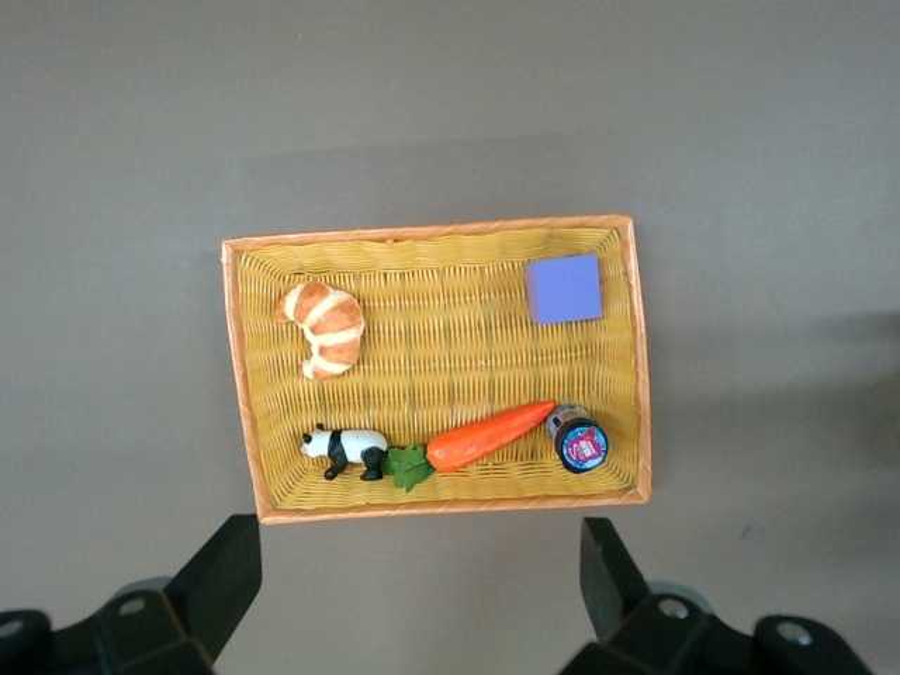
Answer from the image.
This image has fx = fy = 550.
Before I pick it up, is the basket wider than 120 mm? yes
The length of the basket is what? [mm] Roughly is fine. 395
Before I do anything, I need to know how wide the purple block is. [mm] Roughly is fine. 68
